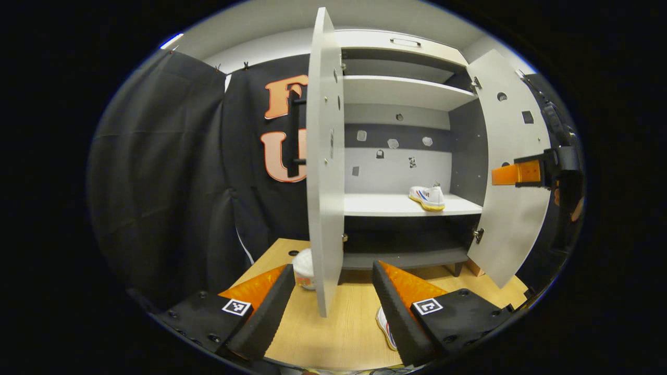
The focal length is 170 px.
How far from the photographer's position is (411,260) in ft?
1.517

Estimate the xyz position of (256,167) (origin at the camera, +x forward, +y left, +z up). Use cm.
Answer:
(88.5, 43.9, 14.2)

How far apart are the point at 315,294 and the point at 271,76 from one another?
1.277 metres

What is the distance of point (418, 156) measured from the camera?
0.649m

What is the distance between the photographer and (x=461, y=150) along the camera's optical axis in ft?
1.776

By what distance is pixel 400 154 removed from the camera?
0.663 meters

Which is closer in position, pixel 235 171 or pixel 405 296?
pixel 405 296

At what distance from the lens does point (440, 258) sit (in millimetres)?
443

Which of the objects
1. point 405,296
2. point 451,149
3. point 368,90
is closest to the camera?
point 405,296

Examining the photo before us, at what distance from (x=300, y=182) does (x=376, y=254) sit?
0.568m

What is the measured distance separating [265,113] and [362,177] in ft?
2.236

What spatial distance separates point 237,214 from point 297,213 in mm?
370

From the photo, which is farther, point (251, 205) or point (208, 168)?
point (251, 205)

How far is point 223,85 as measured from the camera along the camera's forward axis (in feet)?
2.367

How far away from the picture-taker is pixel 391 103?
1.962 ft

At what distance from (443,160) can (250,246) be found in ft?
3.928

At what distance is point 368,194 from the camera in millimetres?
681

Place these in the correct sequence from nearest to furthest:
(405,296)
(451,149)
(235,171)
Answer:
1. (405,296)
2. (451,149)
3. (235,171)

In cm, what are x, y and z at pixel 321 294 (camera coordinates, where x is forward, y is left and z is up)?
(22.5, 1.9, -19.6)

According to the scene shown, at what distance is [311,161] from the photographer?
18.7cm

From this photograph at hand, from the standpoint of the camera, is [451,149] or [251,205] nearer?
[451,149]

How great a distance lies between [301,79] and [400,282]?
105.4 centimetres

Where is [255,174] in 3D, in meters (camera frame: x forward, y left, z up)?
(0.895, 0.449, 0.102)
